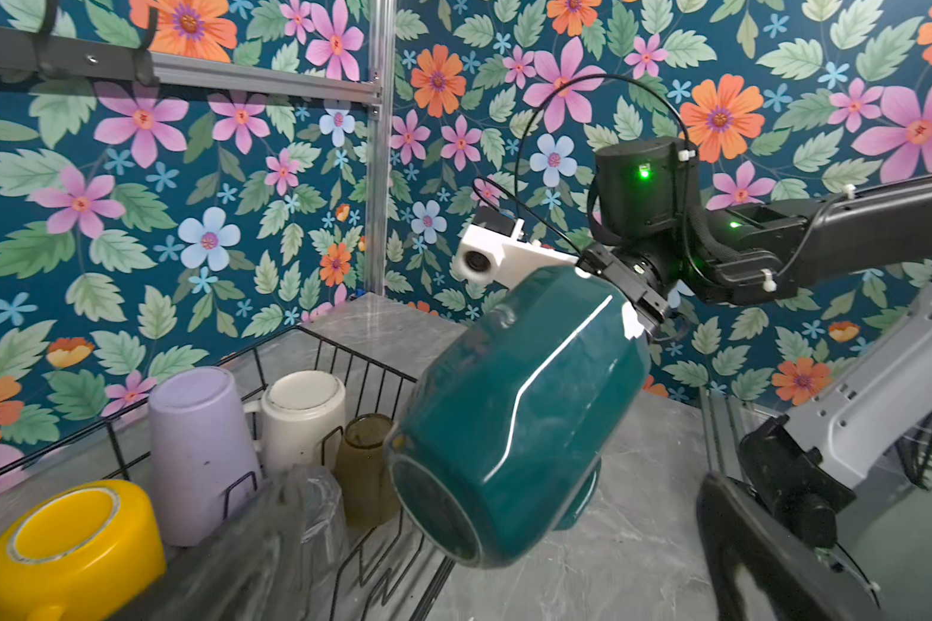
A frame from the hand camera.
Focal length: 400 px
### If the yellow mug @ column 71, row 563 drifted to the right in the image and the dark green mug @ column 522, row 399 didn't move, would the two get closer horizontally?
yes

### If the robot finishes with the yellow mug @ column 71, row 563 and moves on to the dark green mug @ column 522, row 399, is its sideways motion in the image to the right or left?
right

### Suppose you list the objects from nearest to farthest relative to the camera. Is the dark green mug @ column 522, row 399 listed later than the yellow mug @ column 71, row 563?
no

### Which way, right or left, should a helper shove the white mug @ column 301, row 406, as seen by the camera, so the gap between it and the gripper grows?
left

